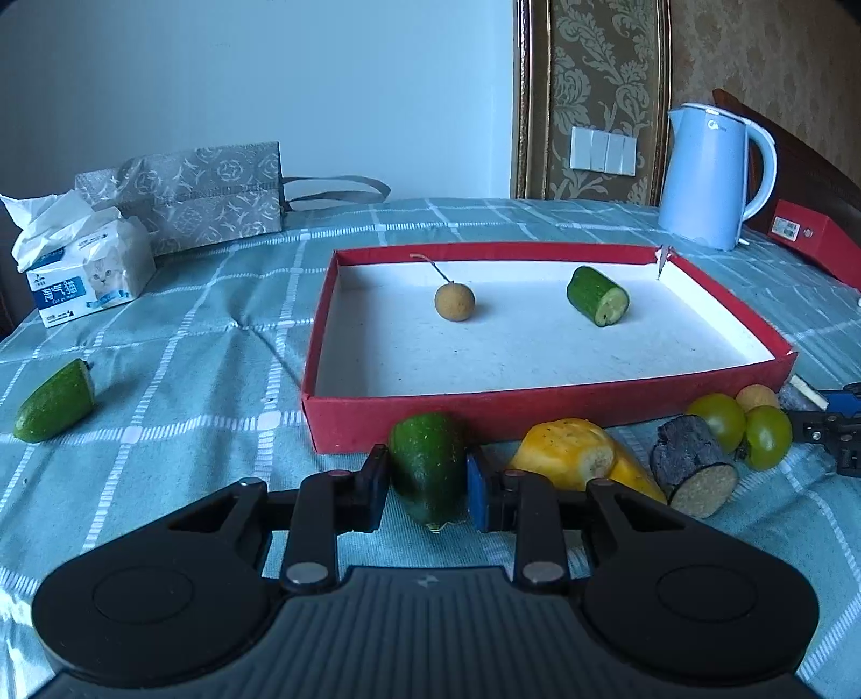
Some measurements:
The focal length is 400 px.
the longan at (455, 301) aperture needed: 3 cm
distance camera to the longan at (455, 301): 26 cm
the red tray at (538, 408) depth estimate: 17 cm
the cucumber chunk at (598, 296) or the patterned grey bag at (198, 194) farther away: the patterned grey bag
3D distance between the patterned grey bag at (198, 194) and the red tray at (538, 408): 46 cm
